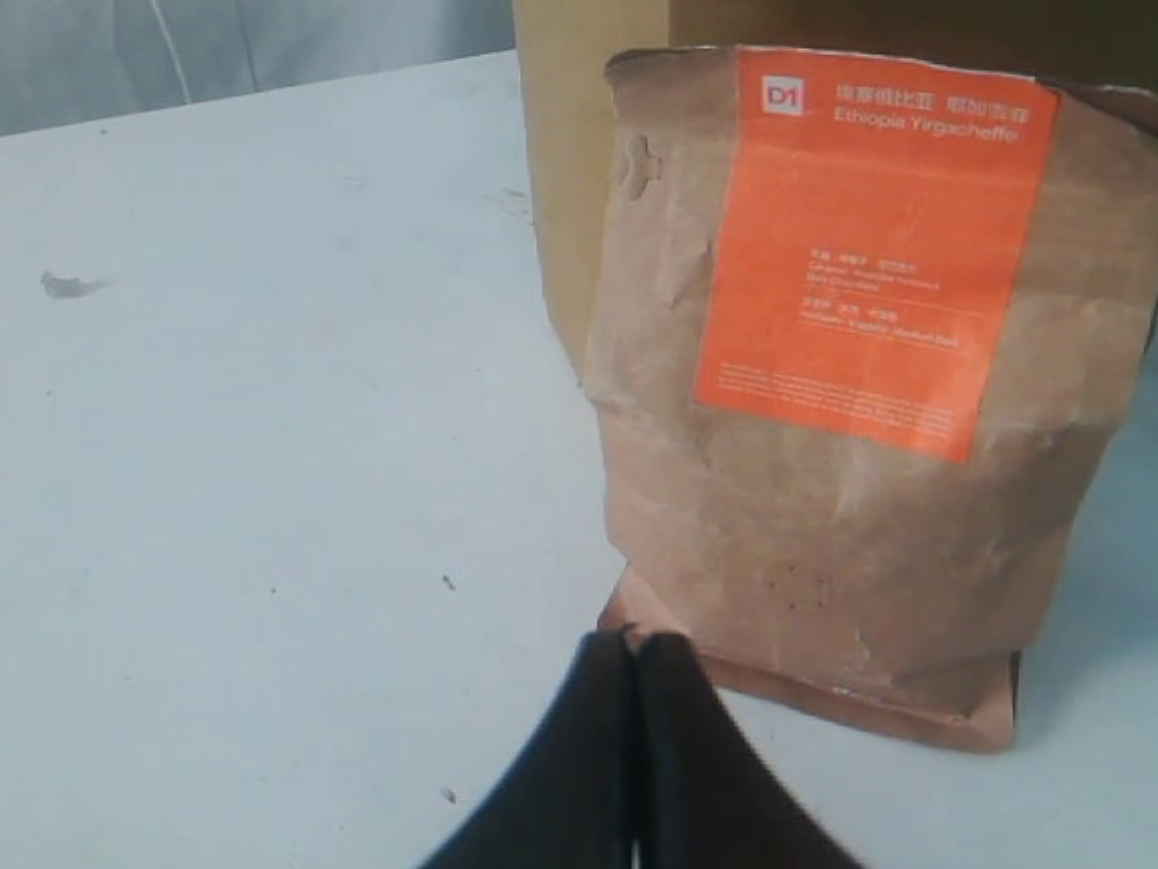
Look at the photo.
How wide is the orange-labelled kraft pouch, so I know how far to open the claw in m? Number only.
Answer:
0.134
